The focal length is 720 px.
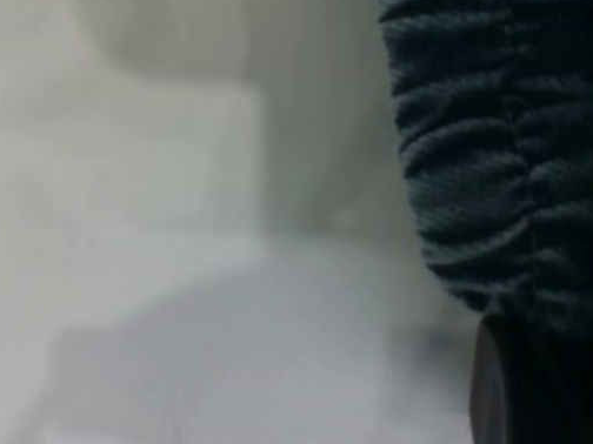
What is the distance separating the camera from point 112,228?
15.1 cm

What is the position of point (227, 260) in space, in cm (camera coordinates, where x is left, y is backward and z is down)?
(1.5, -15.4, 0.8)

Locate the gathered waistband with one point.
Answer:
[500,118]

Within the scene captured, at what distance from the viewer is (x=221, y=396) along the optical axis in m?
0.161

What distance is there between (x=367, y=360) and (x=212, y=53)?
0.075m

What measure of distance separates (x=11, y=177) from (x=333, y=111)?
6.7 cm

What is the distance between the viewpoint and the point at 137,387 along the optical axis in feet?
0.521

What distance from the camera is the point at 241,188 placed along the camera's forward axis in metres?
0.151

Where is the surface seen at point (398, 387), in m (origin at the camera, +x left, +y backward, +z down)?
(-0.023, -0.164, 0.037)

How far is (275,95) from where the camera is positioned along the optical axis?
14.7cm

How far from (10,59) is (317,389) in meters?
0.094

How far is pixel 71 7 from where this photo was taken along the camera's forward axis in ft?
0.461

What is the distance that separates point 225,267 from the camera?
154 mm

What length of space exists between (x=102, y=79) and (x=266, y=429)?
0.084 meters

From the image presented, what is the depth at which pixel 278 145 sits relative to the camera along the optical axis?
0.150 m
